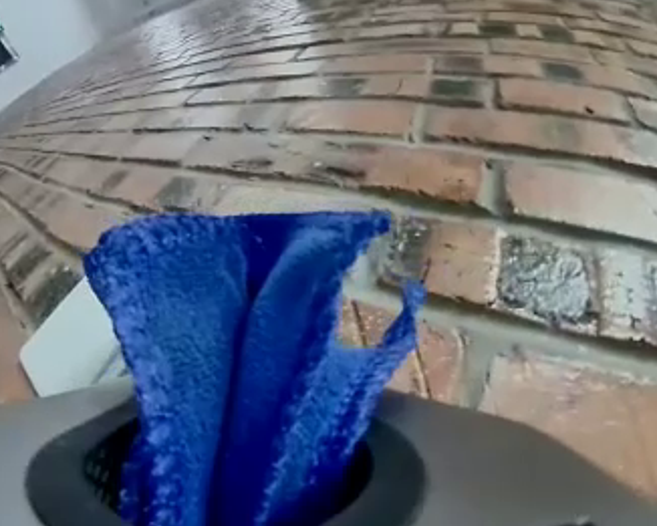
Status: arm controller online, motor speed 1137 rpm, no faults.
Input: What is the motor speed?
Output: The motor speed is 1137 rpm.
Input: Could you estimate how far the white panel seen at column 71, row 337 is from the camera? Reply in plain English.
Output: Approximately 14.1 cm.
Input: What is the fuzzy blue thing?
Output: A cloth
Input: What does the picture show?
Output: A blue cloth sticks up from a dark-rimmed opening in a grey surface, in front of reddish-brown brickwork with a white panel partly visible at the left.
